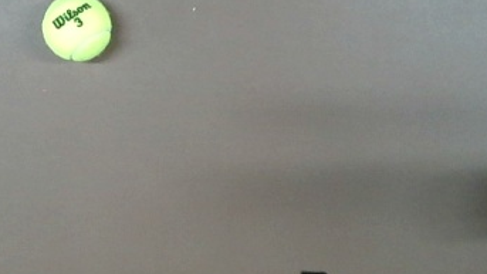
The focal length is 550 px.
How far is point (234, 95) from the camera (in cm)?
60.5
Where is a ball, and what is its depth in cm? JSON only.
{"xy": [77, 20], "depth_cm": 53.6}
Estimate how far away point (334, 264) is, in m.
0.623
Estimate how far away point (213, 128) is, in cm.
60.7
